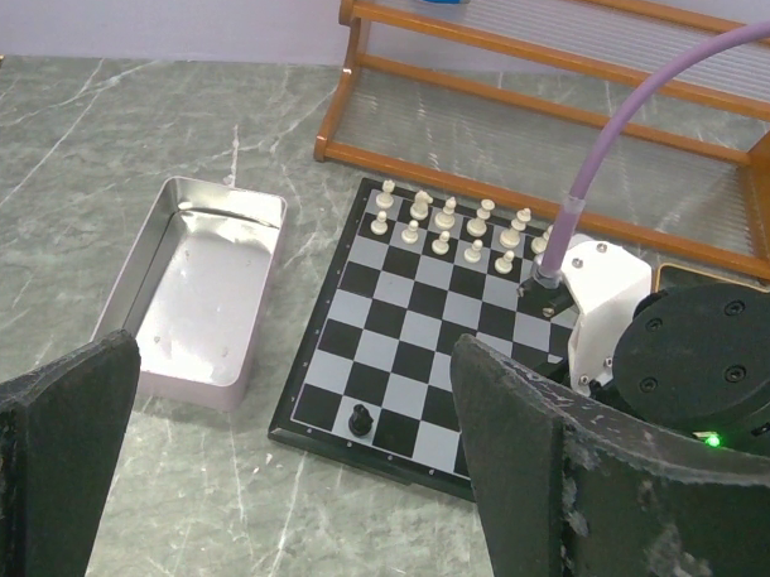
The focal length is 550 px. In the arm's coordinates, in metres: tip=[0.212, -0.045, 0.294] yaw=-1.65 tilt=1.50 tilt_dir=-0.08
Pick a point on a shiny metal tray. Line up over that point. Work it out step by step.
Shiny metal tray: at (184, 302)
Where the gripper would land: (265, 536)
Gap right in the image ≈ -0.084 m
Gap up in the image ≈ 0.190 m
Image right, in the arm's axes = (cos(yaw), sin(yaw)) = (cos(-1.65), sin(-1.65)) = (-0.079, -0.997)
Image up, in the arm's axes = (-sin(yaw), cos(yaw)) = (0.997, -0.079)
Move = gap right × image right + gap up × image up = -0.084 × (-0.079, -0.997) + 0.190 × (0.997, -0.079) = (0.196, 0.069) m
Target = tip + move = (0.212, -0.045) + (0.196, 0.069) = (0.408, 0.024) m
Distance to move = √(0.196² + 0.069²) = 0.208 m
Lined up before moving (within 0.02 m)? 0.208 ≥ 0.02, so no
